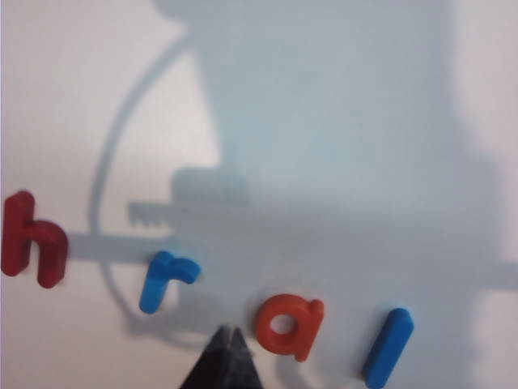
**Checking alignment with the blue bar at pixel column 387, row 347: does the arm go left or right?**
right

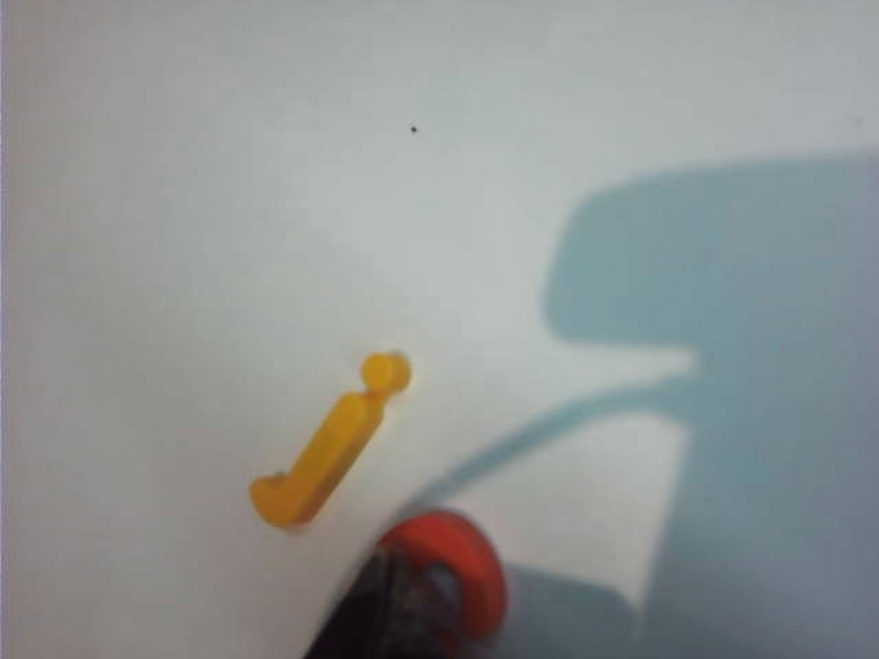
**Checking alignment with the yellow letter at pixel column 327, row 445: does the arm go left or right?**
left

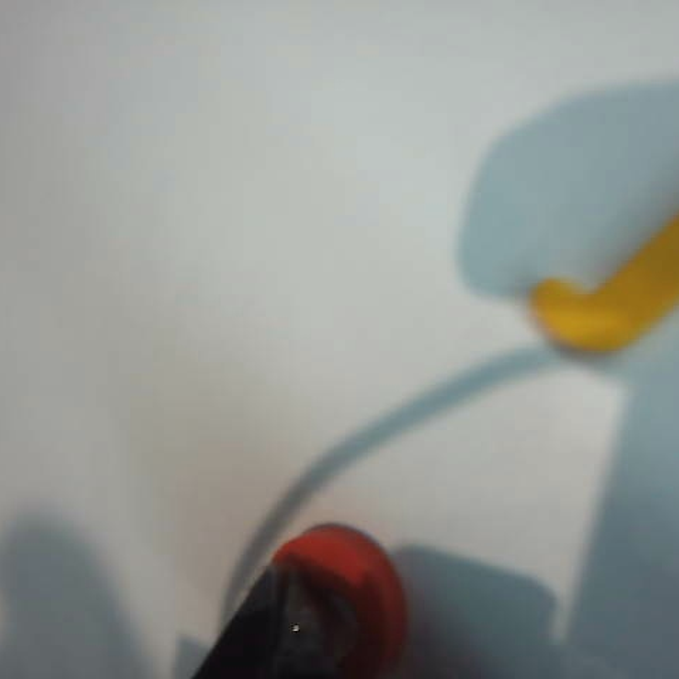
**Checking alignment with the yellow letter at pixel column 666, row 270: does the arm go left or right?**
right

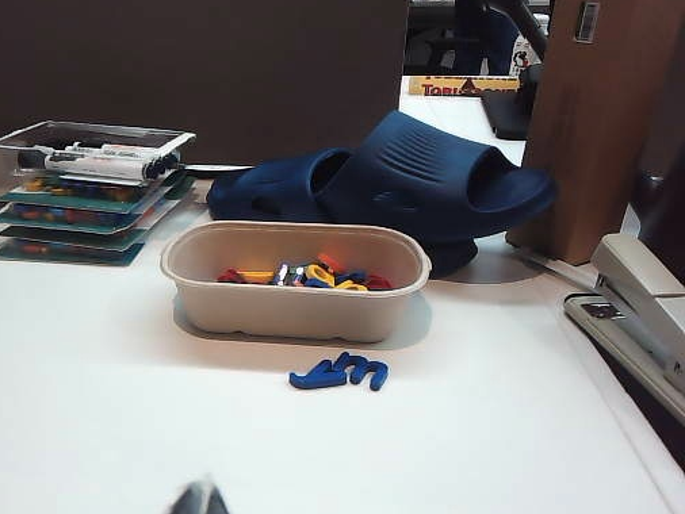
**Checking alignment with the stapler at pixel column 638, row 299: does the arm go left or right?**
right

